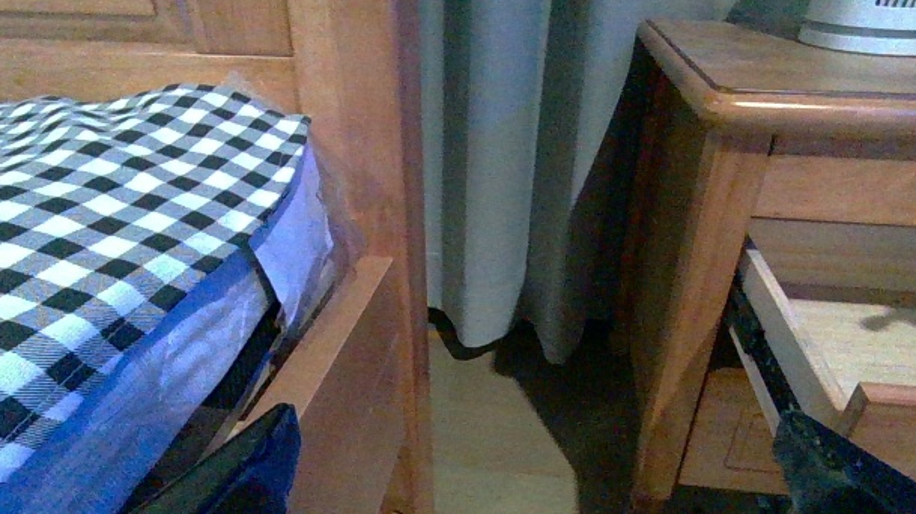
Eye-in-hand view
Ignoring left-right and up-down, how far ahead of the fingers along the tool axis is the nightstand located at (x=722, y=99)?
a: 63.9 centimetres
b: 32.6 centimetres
b
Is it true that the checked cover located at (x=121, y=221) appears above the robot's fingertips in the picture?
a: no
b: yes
b
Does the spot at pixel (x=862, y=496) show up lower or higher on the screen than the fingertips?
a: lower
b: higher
a
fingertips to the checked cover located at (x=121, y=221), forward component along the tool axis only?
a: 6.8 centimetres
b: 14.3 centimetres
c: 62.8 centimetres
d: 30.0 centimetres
b
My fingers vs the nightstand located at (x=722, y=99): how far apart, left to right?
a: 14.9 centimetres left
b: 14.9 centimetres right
b
